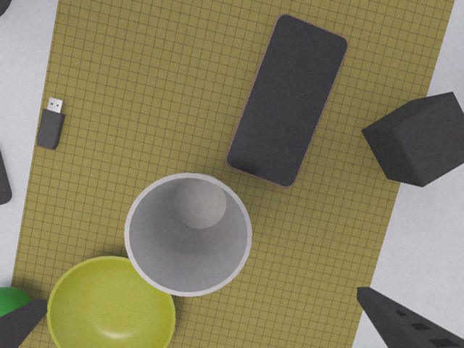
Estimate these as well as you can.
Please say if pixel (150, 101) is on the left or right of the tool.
left
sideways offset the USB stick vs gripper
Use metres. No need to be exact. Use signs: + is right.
-0.15
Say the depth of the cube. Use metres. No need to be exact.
0.24
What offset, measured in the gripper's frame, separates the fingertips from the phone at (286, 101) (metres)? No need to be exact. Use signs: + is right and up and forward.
[0.06, 0.09, 0.19]
